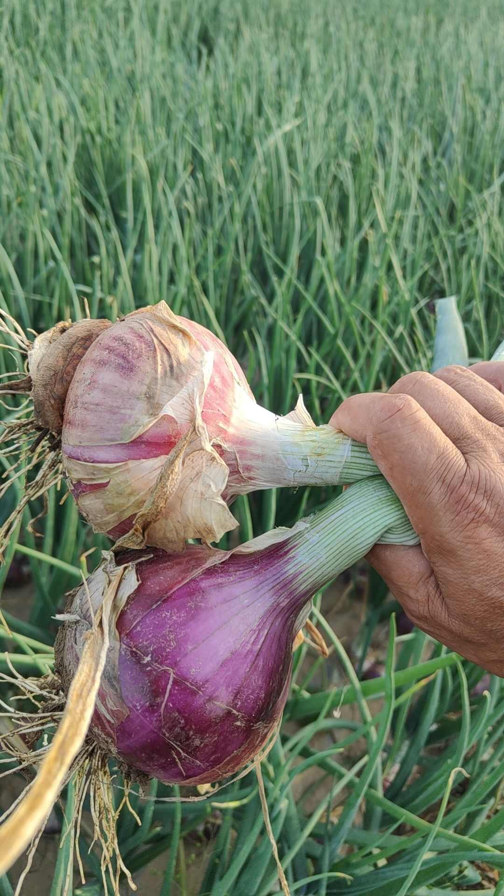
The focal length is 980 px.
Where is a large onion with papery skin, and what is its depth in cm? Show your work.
Location: (215, 639)
Endpoints: (97, 741), (388, 486)
Size in the image = sqrt((388 - 97)^2 + (741 - 486)^2) = 387 px
Physical size ≈ 16.0 cm
Depth = focal length * physical size / size in the image = 980 * 16.0 / 387 = 40.5 cm
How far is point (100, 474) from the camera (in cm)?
39.6
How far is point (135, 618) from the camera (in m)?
0.40
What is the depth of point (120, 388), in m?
0.39
